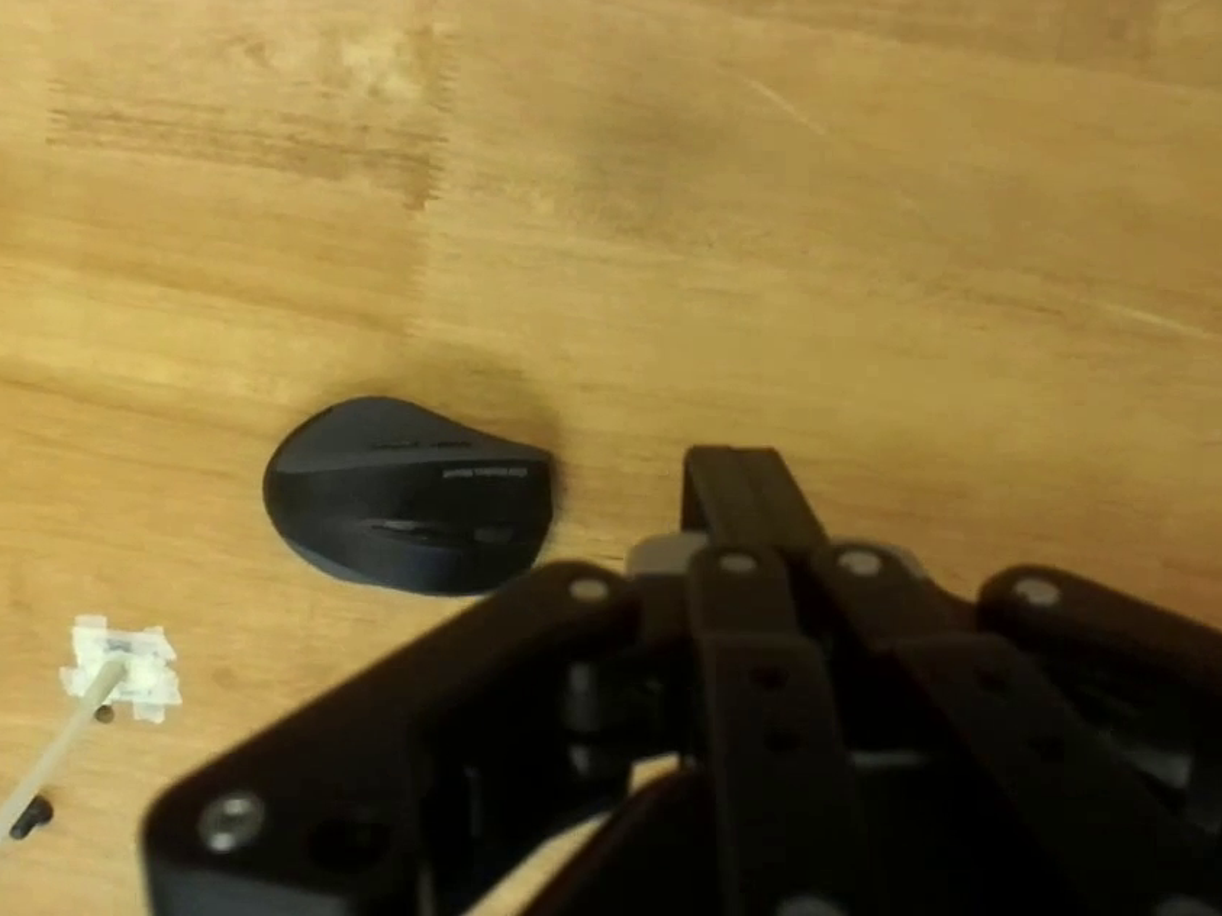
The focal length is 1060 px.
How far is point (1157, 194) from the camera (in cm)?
34.8
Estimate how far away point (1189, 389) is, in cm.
36.6
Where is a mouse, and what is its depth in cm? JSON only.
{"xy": [410, 500], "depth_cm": 35.9}
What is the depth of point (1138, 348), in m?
0.36
